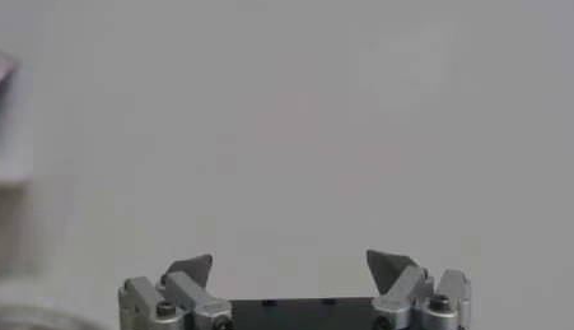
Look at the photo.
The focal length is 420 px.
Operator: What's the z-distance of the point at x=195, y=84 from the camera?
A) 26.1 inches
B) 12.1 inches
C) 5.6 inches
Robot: A
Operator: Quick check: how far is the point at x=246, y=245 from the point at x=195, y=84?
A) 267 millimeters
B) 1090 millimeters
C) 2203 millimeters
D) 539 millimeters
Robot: A
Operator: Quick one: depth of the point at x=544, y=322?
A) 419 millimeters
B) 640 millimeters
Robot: A
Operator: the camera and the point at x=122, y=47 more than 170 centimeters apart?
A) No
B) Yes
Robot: A
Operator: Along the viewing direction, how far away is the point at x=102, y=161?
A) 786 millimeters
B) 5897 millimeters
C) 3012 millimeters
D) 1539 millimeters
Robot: A
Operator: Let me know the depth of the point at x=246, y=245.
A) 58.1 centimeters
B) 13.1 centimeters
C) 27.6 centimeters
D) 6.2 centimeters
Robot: A
